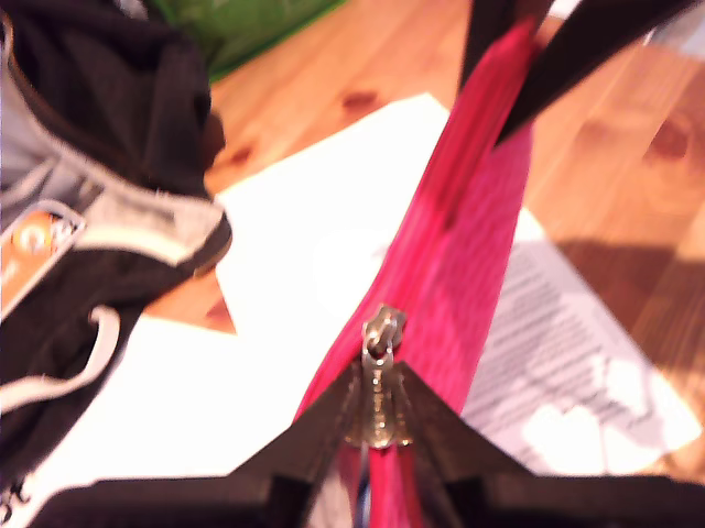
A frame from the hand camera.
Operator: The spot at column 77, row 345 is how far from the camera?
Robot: 33.1 centimeters.
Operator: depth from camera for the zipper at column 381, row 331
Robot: 12.0 centimeters.
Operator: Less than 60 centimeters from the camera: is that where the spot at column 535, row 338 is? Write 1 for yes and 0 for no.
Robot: 1
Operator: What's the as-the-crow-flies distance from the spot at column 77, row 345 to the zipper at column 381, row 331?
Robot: 28.7 centimeters.
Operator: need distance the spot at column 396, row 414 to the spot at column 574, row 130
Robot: 32.0 centimeters.
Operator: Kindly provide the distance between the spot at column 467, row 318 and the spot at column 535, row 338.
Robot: 15.5 centimeters.
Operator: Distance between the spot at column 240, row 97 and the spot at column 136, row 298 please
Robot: 20.4 centimeters.
